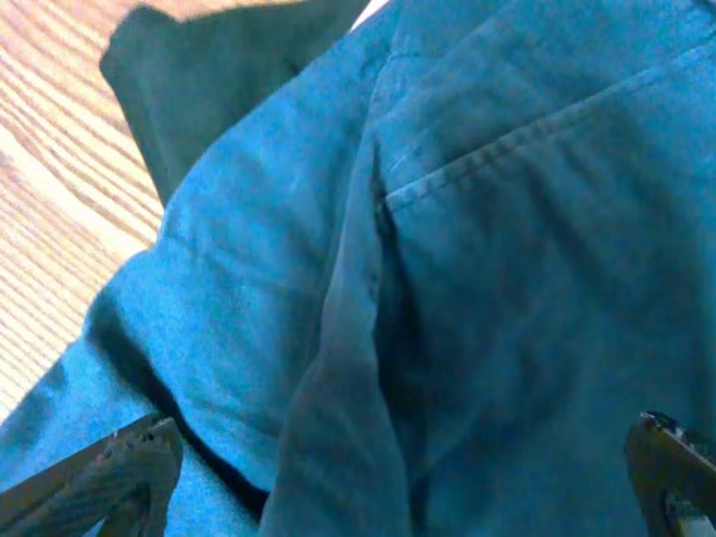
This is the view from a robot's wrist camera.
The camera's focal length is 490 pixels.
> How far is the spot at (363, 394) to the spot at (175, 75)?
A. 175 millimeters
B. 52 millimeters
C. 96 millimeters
A.
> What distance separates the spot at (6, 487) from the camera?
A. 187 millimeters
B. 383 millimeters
A.
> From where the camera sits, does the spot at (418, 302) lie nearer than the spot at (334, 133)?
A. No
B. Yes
B.
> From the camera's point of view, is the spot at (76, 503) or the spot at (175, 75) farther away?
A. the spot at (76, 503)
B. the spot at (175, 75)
B.
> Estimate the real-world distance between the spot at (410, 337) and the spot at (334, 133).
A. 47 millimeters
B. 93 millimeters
B.
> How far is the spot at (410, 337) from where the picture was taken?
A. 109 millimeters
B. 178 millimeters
B.
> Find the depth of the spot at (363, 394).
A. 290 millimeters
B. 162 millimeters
B.
